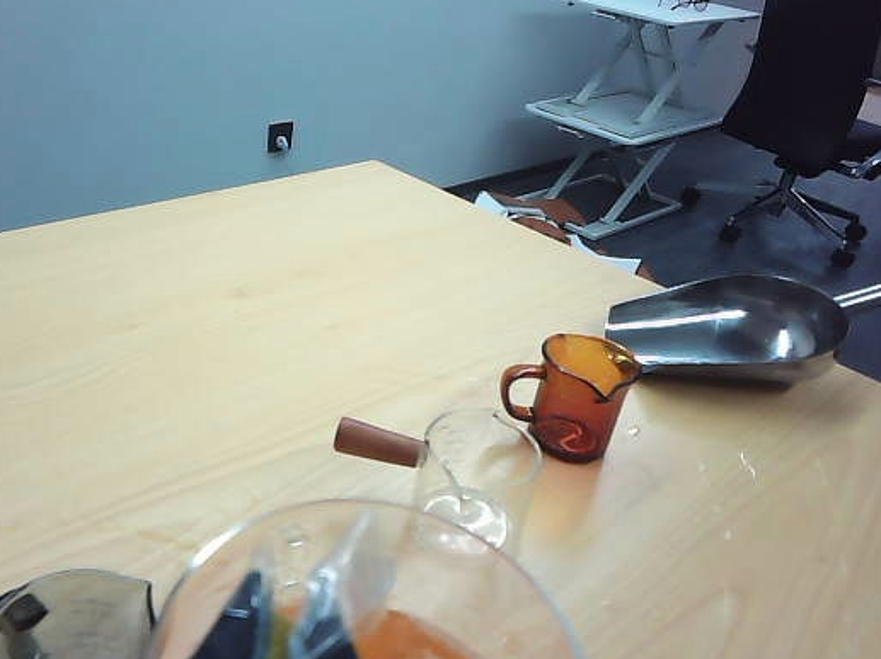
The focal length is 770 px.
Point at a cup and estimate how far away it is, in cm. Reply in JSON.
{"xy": [587, 375], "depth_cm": 46.0}
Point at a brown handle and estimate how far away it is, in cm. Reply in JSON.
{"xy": [360, 438], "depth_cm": 40.4}
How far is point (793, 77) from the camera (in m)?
2.584
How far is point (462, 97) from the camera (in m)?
2.678
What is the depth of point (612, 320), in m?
0.608
